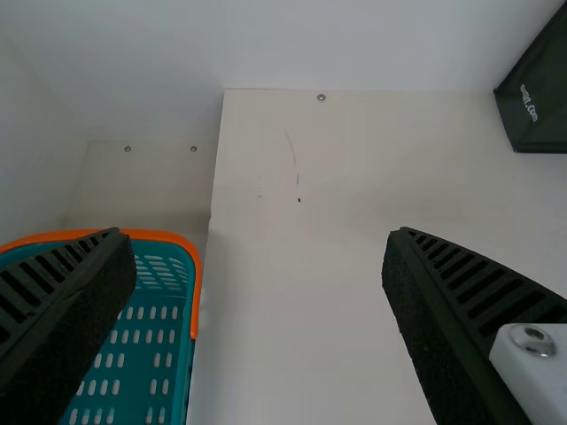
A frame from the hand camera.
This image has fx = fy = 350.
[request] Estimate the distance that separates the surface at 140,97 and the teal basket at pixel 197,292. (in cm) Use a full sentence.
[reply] The real-world distance between the surface at 140,97 and the teal basket at pixel 197,292 is approximately 41.7cm.
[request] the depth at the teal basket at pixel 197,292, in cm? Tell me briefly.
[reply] The depth of the teal basket at pixel 197,292 is 38.3cm.
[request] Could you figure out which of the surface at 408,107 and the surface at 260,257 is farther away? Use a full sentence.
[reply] Given the surface at 408,107 and the surface at 260,257, the farther one from the lens is the surface at 408,107.
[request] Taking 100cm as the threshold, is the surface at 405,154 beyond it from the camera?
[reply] nope
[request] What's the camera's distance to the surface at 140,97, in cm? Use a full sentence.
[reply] Judging by eye, the surface at 140,97 is 62.7cm from the camera.
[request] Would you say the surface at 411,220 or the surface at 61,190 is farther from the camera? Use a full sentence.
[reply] Ranking the surface at 411,220 and the surface at 61,190 by depth, the farther comes out as the surface at 61,190.
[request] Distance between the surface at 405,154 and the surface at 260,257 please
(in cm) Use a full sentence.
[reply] As the crow flies, the surface at 405,154 to the surface at 260,257 is 28.2cm.
